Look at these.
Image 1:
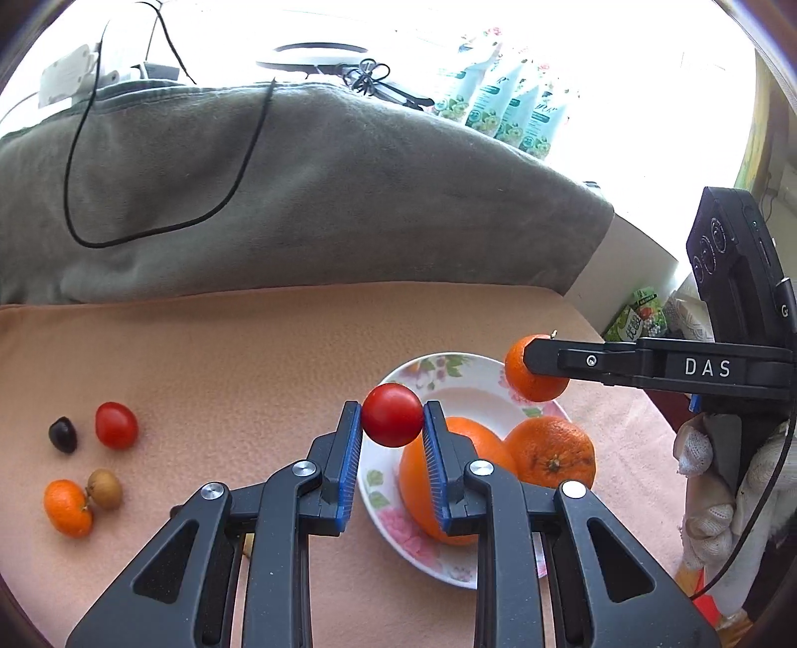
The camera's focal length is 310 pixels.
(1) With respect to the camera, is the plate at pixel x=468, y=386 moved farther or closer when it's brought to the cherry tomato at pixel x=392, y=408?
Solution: closer
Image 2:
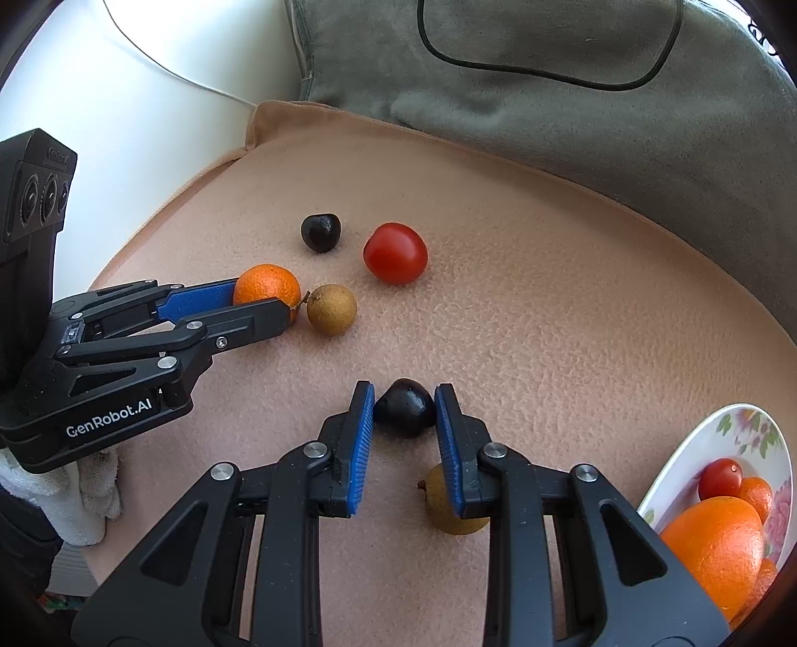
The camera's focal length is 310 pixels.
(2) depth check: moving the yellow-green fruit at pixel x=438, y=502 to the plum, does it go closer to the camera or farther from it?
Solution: farther
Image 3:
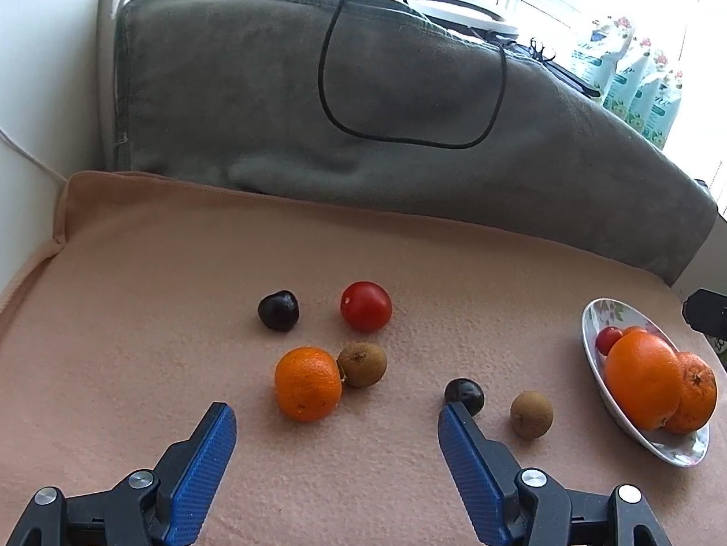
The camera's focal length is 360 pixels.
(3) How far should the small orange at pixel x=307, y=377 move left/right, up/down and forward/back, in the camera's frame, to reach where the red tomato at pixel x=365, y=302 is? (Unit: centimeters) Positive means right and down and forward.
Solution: (+3.1, -3.7, +5.5)
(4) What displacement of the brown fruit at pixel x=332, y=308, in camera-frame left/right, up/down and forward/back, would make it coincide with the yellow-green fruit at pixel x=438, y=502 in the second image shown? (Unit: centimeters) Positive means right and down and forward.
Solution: (+4.5, +7.0, -4.6)
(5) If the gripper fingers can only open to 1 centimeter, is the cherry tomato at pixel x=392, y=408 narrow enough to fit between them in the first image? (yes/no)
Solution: No.
